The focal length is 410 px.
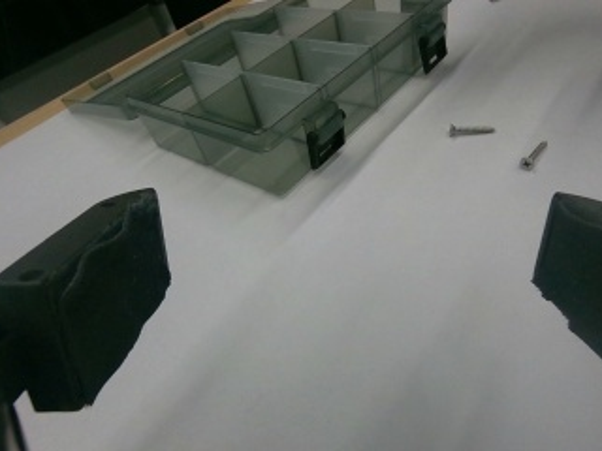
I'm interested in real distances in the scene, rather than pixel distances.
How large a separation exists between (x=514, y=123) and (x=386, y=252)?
0.389 feet

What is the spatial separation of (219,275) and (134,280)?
0.11 m

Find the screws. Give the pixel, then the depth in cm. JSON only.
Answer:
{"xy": [473, 130], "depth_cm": 22.8}

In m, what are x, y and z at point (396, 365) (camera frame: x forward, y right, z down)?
(0.144, 0.034, 0.050)

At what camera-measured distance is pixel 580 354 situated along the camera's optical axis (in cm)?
13.1

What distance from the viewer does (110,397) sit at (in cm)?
16.1

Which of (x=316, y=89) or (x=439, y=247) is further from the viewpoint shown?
(x=316, y=89)

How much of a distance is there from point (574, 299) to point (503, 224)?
0.359 ft

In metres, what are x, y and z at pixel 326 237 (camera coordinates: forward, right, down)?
(0.196, 0.012, 0.006)

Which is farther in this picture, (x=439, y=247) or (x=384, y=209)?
(x=384, y=209)

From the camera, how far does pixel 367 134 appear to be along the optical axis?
0.813 feet

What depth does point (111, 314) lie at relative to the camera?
0.257 ft

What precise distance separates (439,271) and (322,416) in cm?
7.4

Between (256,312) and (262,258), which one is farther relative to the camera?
(262,258)

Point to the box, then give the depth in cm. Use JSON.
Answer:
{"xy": [281, 85], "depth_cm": 23.2}

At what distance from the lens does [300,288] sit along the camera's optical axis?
17.8cm

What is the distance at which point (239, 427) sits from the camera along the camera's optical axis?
0.14 metres

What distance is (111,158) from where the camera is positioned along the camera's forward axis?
0.30m

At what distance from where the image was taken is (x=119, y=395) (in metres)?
0.16
